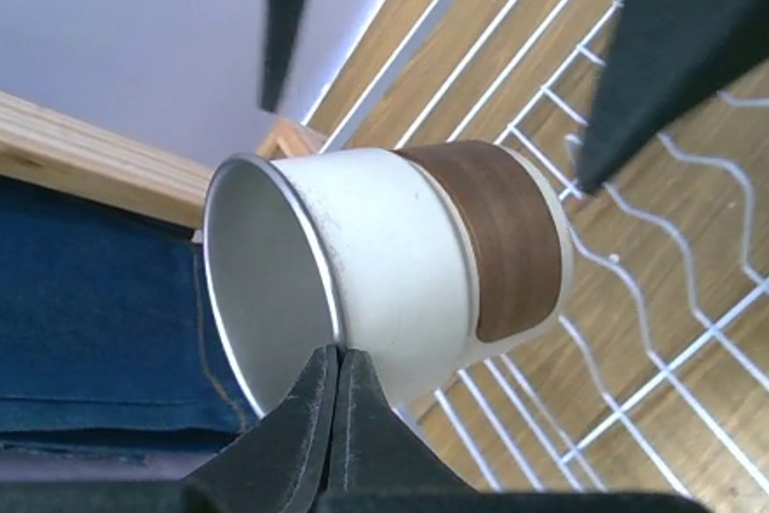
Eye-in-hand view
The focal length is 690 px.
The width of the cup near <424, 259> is 64 mm.
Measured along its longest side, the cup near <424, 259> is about 99 mm.
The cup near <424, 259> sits 157 mm from the camera.
